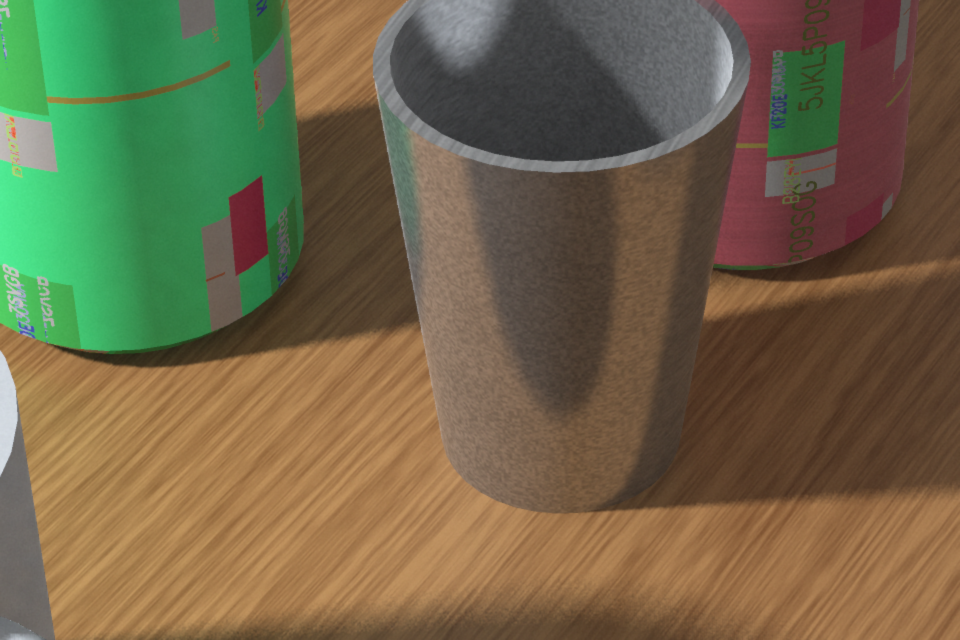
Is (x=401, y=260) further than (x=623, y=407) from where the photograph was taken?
Yes

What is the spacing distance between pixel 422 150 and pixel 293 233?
0.331 ft

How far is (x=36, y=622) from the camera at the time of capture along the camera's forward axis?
0.448 meters

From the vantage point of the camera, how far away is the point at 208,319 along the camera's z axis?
0.578 meters

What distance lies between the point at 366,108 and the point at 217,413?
10.4 centimetres

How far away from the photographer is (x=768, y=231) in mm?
588

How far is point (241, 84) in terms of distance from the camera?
552mm

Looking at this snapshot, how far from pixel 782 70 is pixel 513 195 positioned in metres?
0.094

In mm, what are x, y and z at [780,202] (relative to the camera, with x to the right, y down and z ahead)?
(60, -23, 583)

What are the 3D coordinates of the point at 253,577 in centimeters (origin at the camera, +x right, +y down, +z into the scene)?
(-4.1, 4.7, 53.6)

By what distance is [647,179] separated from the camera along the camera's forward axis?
489 mm

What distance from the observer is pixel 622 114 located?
545 mm

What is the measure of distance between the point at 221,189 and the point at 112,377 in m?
0.047

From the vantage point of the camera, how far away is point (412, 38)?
52.2 centimetres

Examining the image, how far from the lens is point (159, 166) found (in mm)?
550

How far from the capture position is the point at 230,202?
1.853 feet

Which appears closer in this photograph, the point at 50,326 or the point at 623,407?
the point at 623,407

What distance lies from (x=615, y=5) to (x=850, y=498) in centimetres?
10.2

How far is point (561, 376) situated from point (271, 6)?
0.094 m

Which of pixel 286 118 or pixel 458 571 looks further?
pixel 286 118

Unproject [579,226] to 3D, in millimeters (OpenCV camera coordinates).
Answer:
(17, -16, 493)
